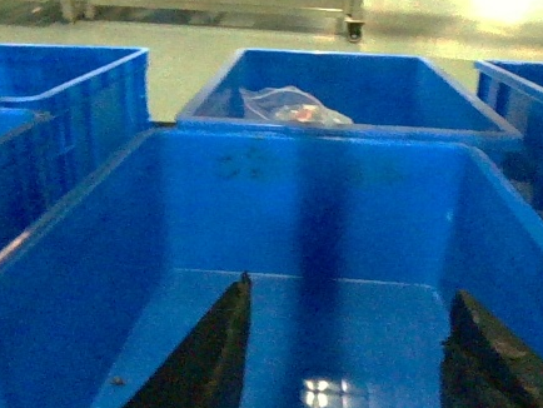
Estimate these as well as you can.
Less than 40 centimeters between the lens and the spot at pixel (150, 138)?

no

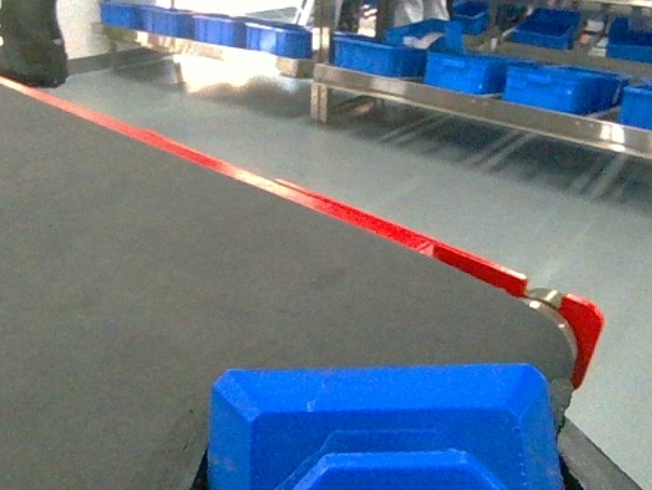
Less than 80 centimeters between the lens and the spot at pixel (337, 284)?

yes

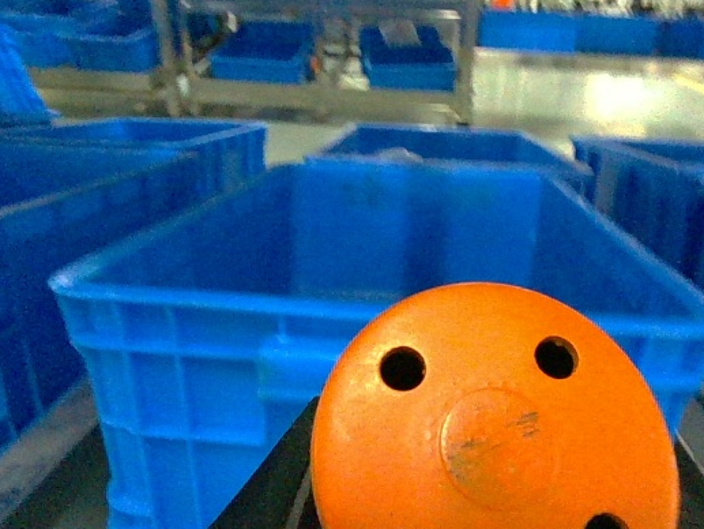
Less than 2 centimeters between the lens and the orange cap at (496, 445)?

no

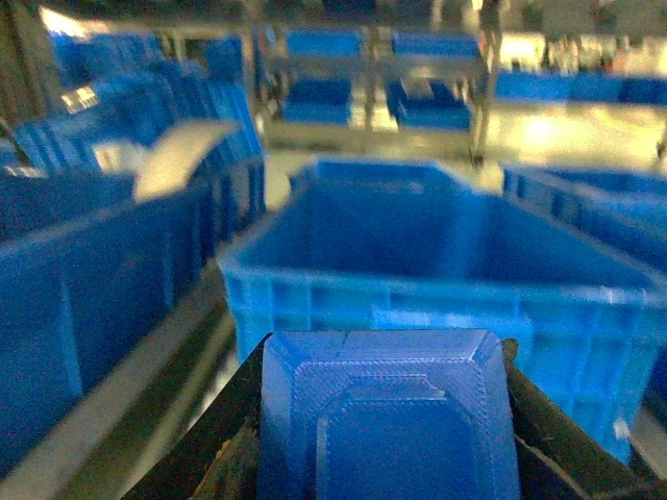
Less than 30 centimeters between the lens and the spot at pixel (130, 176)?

no

